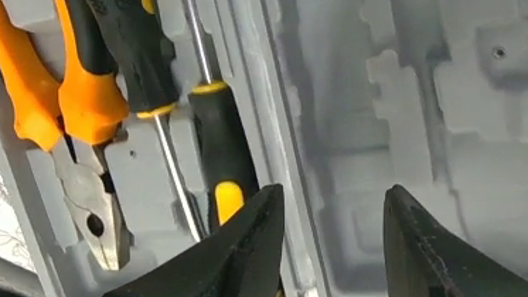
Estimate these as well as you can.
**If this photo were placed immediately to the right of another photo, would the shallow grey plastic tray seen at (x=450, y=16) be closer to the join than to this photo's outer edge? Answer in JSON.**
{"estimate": "no"}

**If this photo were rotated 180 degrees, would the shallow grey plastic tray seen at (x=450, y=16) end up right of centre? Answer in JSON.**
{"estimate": "no"}

